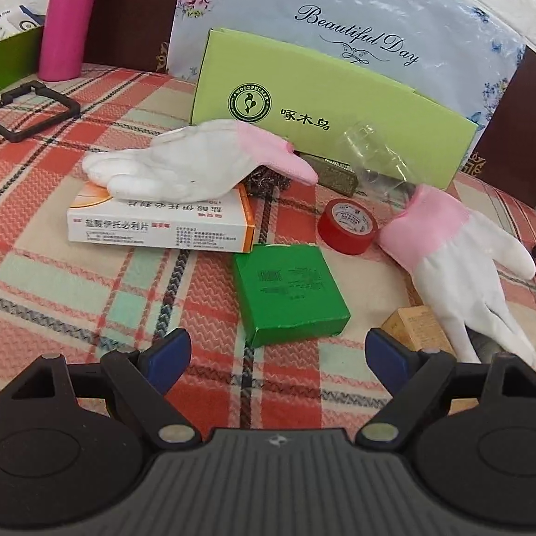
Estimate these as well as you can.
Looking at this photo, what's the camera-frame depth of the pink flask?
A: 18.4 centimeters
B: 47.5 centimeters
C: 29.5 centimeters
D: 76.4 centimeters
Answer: C
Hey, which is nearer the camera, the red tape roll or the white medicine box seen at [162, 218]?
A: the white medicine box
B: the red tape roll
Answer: A
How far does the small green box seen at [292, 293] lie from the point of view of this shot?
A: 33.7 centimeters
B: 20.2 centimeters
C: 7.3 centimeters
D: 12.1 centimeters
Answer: B
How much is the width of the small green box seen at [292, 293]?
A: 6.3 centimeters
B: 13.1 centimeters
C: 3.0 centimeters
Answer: A
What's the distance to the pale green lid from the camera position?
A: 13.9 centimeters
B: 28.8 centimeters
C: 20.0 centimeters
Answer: B
